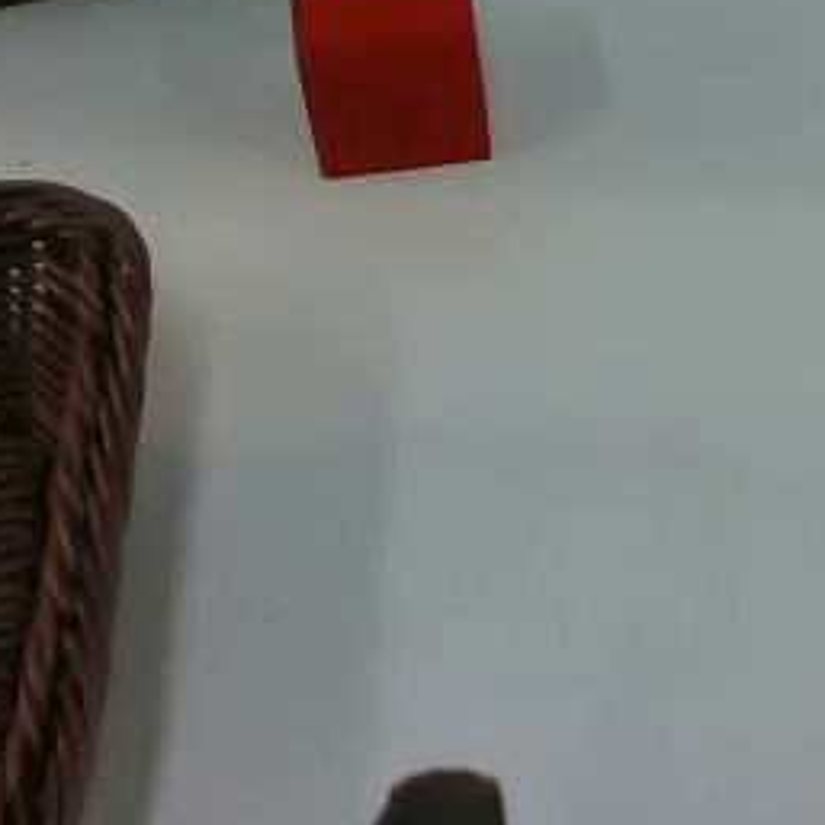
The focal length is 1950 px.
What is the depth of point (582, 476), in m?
0.485
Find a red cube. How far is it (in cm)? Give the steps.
Position in the image: (390, 46)
Edges: (295, 61), (480, 39)
Size in pixels = √((480 - 295)² + (61 - 39)²) = 186 px
True size ≈ 5.0 cm
Distance = focal length × true size / size in pixels = 1950 × 5.0 / 186 = 52.4 cm
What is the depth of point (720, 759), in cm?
43.2
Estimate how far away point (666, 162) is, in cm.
55.6
